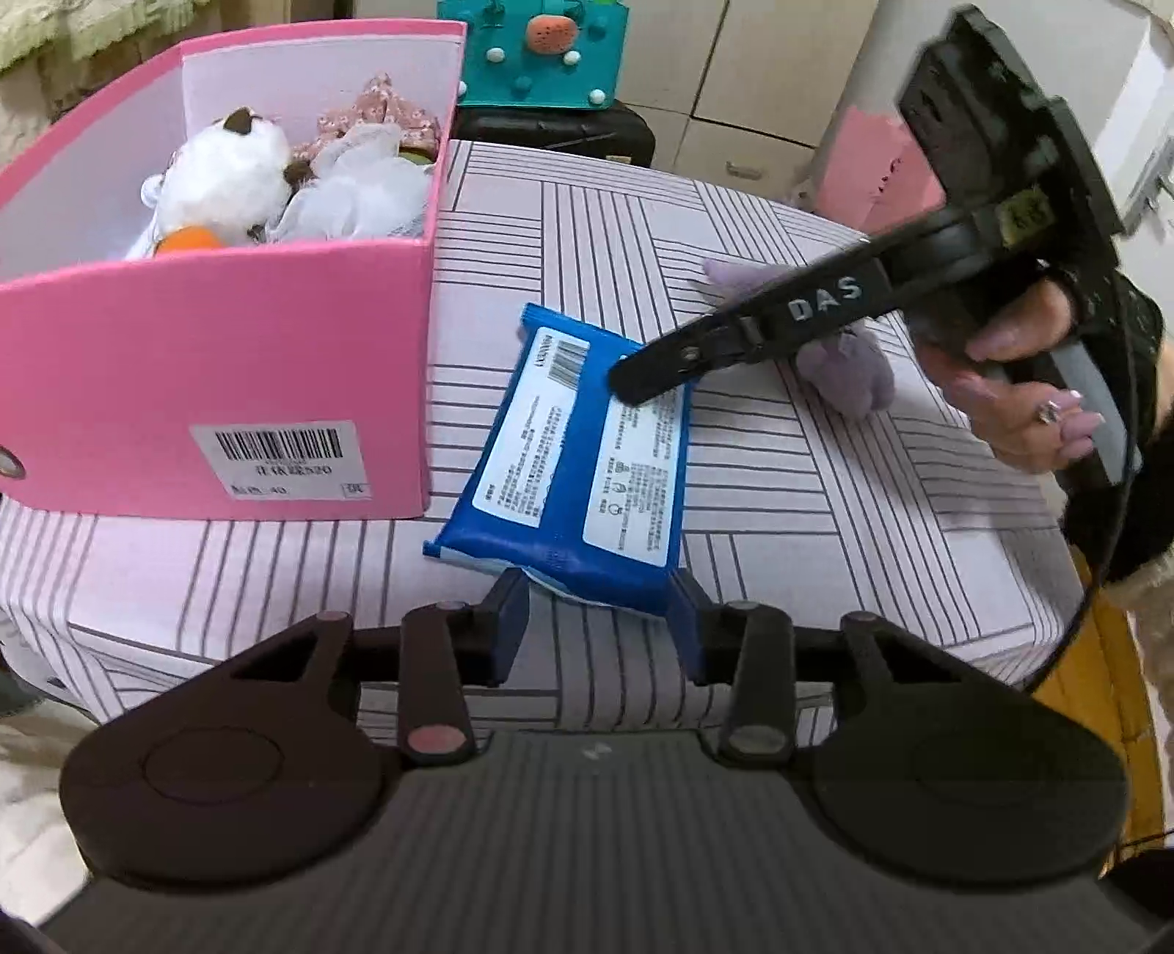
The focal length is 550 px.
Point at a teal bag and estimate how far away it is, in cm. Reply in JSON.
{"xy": [543, 52], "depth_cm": 65.7}
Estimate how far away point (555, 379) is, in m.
0.205
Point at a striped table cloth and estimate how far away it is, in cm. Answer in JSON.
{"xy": [807, 514], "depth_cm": 21.7}
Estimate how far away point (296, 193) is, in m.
0.231
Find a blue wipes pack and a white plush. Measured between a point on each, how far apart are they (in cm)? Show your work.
Blue wipes pack: pixel (573, 456), depth: about 18.9 cm
White plush: pixel (219, 183), depth: about 19.0 cm
Gap in the image plane: about 21.2 cm
Depth gap = 19.0 - 18.9 = 0.1 cm
Total distance = sqrt(gap in the image plane^2 + depth gap^2) = sqrt(21.2^2 + 0.1^2) = 21.2 cm
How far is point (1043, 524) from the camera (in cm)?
25.8
